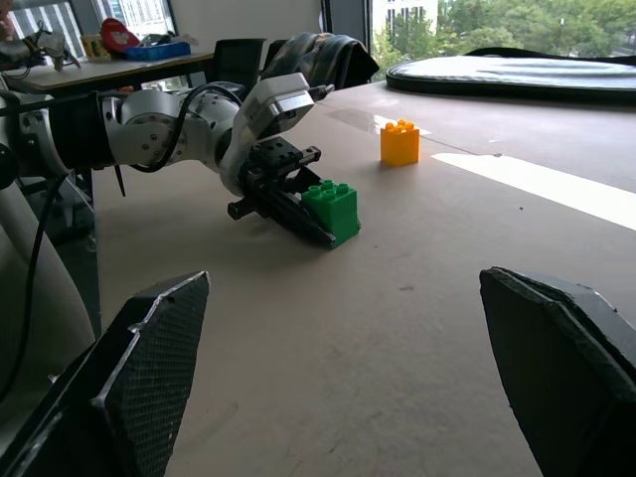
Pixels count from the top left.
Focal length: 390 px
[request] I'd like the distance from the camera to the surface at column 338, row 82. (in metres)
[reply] roughly 0.956 m
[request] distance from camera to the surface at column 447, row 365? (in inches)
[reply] roughly 8.0 in
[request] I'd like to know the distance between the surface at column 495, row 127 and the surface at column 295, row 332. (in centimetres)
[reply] roughly 42.2 cm
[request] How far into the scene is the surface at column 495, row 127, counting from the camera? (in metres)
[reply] roughly 0.510 m
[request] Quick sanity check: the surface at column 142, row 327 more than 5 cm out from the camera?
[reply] yes
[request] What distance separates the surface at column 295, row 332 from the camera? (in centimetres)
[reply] roughly 23.7 cm
